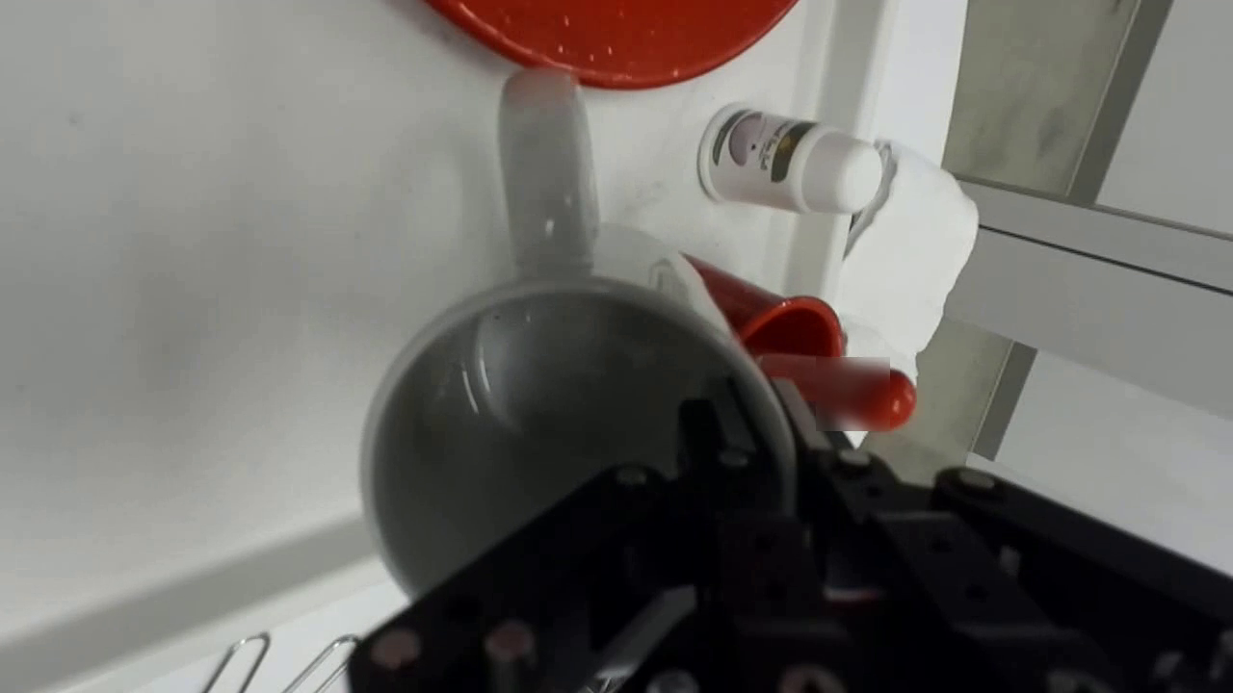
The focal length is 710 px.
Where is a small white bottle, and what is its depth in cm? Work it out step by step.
Pixel: (781, 162)
Edges: (701, 145), (878, 188)
Apparent size = √((878 − 701)² + (188 − 145)²) = 182 px
True size ≈ 7.8 cm
Distance from the camera = focal length × true size / apparent size = 710 × 7.8 / 182 = 30.4 cm
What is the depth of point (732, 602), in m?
0.09
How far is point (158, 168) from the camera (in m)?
0.19
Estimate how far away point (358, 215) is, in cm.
22.9
